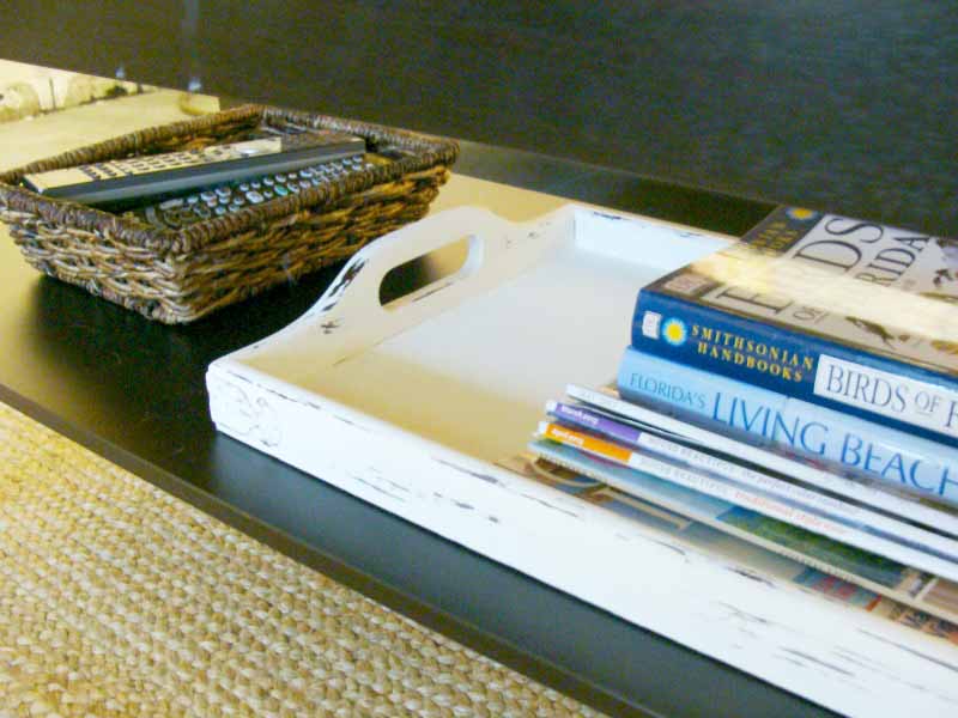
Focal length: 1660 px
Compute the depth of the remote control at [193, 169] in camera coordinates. About 92.2 centimetres.
